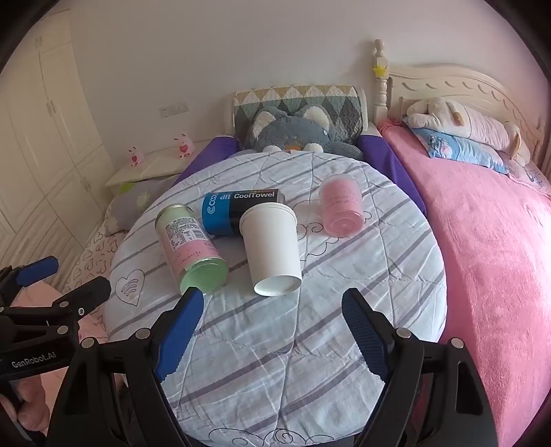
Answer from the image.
[request] For this image, determine the depth of the point at (340, 213). Spell it out.
[reply] Twenty-six centimetres
[request] Find which of the point at (364, 344) and the point at (360, 144) lies farther from the camera.
[reply] The point at (360, 144)
[request] depth from camera for the point at (402, 296)
Spell it out.
[reply] Twenty-one centimetres
[request] Could you check if the point at (207, 86) is closer to the camera than 300 centimetres? (yes/no)
[reply] Yes
[request] How far back from the lens is the point at (279, 119)? Spell it out.
[reply] Eighty-seven centimetres
[request] How much distance lies between the point at (388, 123) and the point at (402, 296), point to point? Spell it out.
[reply] One hundred fourteen centimetres
